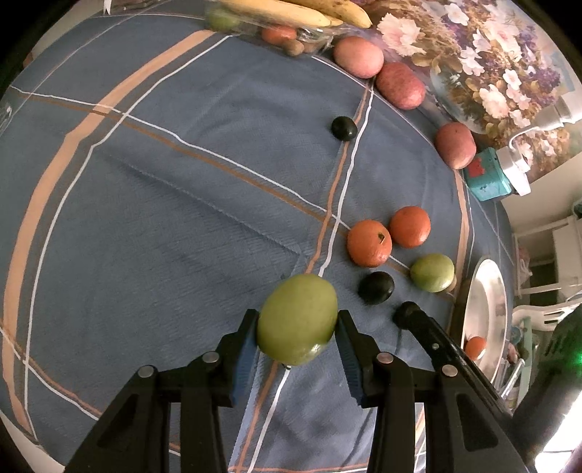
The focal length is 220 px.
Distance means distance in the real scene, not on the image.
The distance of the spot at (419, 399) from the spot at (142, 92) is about 27.4 centimeters.
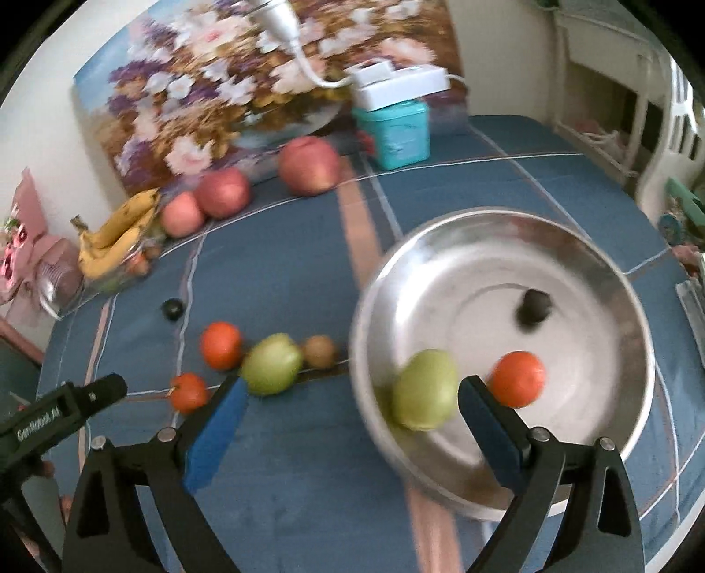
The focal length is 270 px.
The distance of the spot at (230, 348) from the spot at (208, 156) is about 31.6 centimeters.
